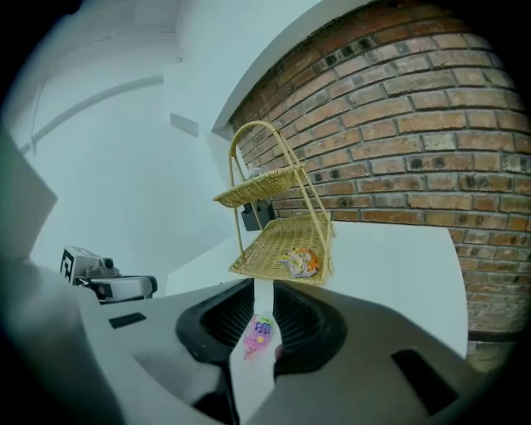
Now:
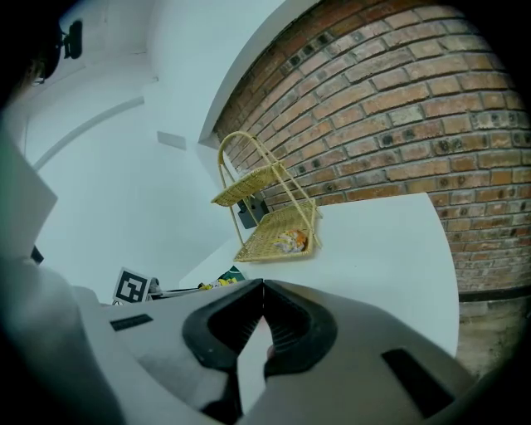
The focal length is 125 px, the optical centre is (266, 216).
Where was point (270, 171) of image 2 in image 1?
[291, 175]
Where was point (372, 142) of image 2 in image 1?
[400, 163]
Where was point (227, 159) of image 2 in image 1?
[239, 153]
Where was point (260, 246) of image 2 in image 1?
[261, 257]
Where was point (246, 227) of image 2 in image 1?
[247, 229]
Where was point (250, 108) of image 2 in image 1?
[273, 103]
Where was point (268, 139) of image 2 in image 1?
[287, 138]
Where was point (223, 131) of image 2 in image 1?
[240, 123]
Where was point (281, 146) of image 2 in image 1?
[300, 149]
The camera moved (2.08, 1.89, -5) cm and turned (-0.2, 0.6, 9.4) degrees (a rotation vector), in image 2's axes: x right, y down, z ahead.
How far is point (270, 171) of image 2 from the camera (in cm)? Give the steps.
In image 1: (291, 175)
Lens distortion: small
With the camera's turn undone = (291, 175) rotated by (0.2, -0.6, -9.4) degrees = (283, 171)
Disparity in x = 283 - 270 = 13 px
Pixels from centre = 283 - 266 = 17 px
Depth = (focal length * move right - pixels from centre * move ahead) / disparity = (125 * 2.08 - 17 * (-5)) / 13 = (260 - (-85)) / 13 = 345 / 13 = 26.5 cm
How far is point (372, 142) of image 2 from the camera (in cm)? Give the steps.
In image 1: (400, 163)
Lens distortion: too large to triangulate
Estimated depth ~ 31.0 cm
